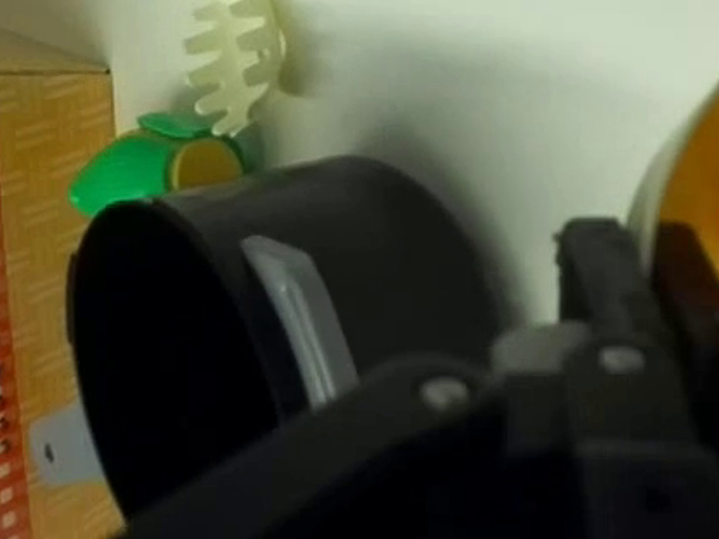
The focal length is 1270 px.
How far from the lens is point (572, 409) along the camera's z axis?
120 millimetres

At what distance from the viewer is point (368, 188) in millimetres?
342

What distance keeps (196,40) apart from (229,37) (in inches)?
0.47

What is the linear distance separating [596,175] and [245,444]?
0.469ft

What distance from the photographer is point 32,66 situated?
47.0 cm

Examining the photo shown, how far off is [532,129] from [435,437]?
22.2 cm

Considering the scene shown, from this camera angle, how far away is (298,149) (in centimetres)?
41.0

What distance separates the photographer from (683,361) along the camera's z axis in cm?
13.9

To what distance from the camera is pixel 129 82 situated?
1.588ft

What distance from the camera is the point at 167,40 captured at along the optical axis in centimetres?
45.3

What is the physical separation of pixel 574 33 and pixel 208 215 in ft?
0.330

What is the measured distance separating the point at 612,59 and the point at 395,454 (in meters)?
0.209

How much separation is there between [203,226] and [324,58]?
0.333 ft

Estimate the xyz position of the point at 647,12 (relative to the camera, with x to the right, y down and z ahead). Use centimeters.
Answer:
(6.7, -6.0, 29.2)

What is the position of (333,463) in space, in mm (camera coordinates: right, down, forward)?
(-2, 17, 112)

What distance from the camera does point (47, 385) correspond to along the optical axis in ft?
1.658

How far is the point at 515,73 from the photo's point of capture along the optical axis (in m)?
0.329

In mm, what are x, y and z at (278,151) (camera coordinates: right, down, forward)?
(-27, -39, 418)
